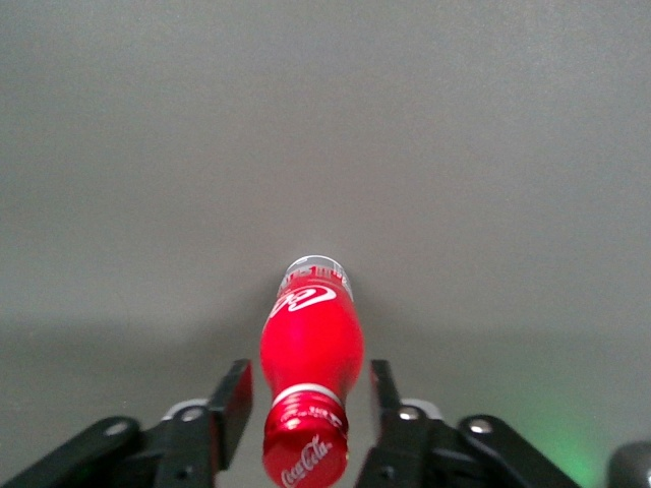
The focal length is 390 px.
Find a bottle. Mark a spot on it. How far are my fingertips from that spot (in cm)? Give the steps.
Where the fingertips would meet: at (305, 379), depth ≈ 15.5 cm
Bottle: at (312, 340), depth ≈ 15.9 cm
Ahead = object depth − fingertip depth = 15.9 − 15.5 = 0.4 cm
Right of the fingertips ≈ 0.3 cm
Down from the fingertips ≈ -1.4 cm
Straight-line distance = √(ahead² + right² + down²) = √(0.4² + 0.3² + (-1.4)²) = 1.5 cm
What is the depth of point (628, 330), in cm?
31.7
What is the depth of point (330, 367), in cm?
15.0
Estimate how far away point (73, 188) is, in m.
0.277
